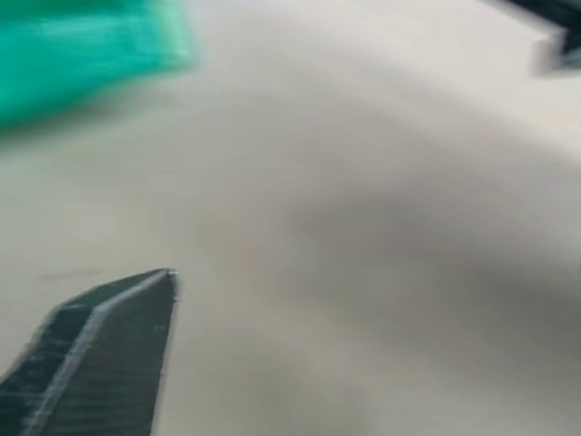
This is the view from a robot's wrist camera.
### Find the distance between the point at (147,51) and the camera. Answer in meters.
I'd estimate 0.254 m.

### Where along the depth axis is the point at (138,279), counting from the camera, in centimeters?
The point at (138,279) sits about 9.0 cm away.

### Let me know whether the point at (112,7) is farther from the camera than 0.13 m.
Yes

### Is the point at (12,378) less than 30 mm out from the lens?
No

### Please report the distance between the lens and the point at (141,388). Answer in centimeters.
Maybe 8.3 cm.

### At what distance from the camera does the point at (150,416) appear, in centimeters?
The depth is 8.7 cm.

